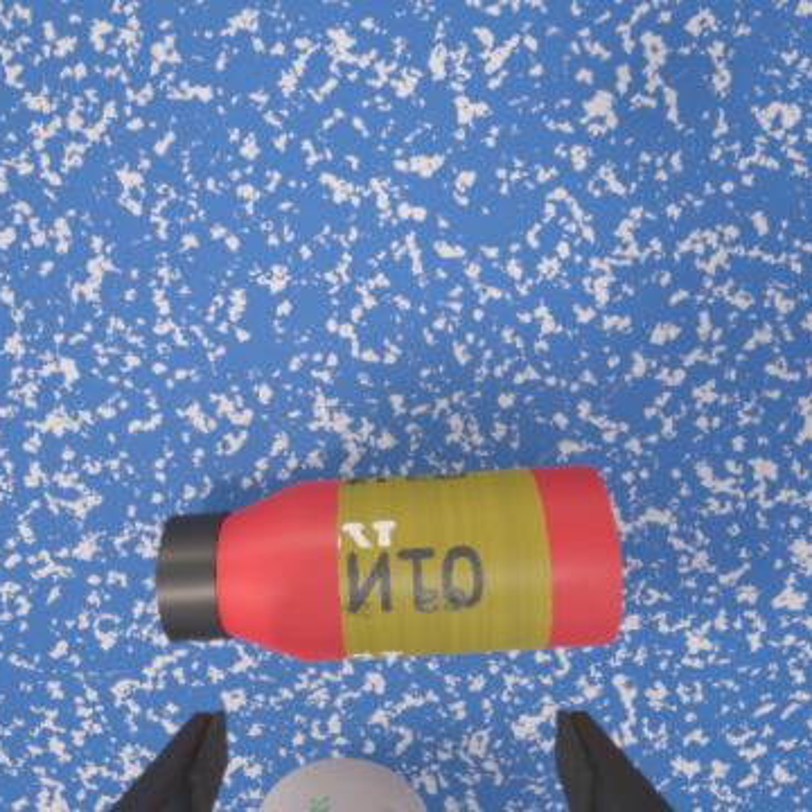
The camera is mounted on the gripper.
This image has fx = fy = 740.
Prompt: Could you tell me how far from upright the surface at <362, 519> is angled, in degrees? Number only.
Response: 38

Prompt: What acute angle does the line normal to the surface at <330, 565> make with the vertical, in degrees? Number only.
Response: 25

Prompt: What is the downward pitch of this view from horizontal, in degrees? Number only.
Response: 79

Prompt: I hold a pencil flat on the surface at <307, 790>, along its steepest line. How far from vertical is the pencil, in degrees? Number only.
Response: 1

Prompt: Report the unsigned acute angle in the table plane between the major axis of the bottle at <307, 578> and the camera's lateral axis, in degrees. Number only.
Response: 3

